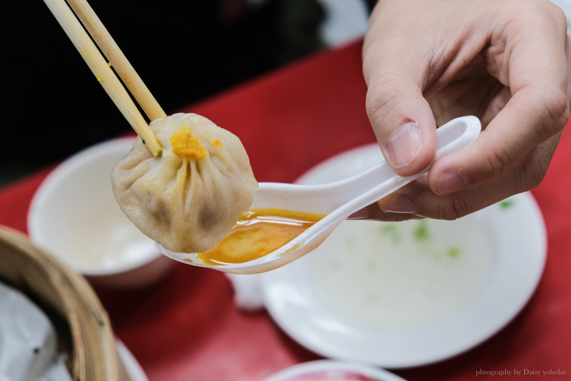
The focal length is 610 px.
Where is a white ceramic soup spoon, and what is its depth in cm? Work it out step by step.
Position in the image: (333, 201)
Edges: (185, 263), (479, 125)
Size in the image = sqrt((479 - 185)**2 + (263 - 125)**2) = 325 px
Physical size ~ 12.6 cm
Depth = focal length * physical size / size in the image = 610 * 12.6 / 325 = 23.6 cm
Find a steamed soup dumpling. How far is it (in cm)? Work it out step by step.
Position in the image: (186, 184)
Edges: (125, 213), (245, 153)
Size in the image = sqrt((245 - 125)**2 + (213 - 153)**2) = 134 px
Physical size ~ 4.9 cm
Depth = focal length * physical size / size in the image = 610 * 4.9 / 134 = 22.3 cm
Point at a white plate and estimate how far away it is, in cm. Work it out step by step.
Position in the image: (408, 279)
Edges: (264, 302), (545, 254)
Size in the image = sqrt((545 - 264)**2 + (302 - 254)**2) = 285 px
Physical size ~ 14.9 cm
Depth = focal length * physical size / size in the image = 610 * 14.9 / 285 = 31.9 cm
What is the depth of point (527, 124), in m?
0.211
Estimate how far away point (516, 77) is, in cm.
22.2
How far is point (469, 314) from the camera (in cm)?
29.7
